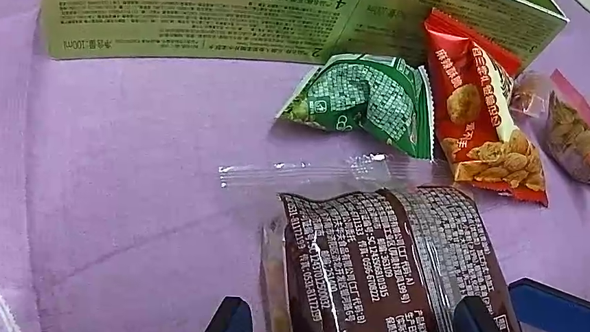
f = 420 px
Operator: How far does the green packet extend at its longest?
(A) 5.4 centimeters (B) 9.3 centimeters
Robot: A
Operator: Next, the distance between the orange snack pack at (472, 73) and the green packet at (380, 95).
(A) 5.2 centimeters (B) 10.5 centimeters
Robot: A
Operator: Ignore everything else; how wide is the green packet?
(A) 1.9 centimeters (B) 3.0 centimeters
Robot: B
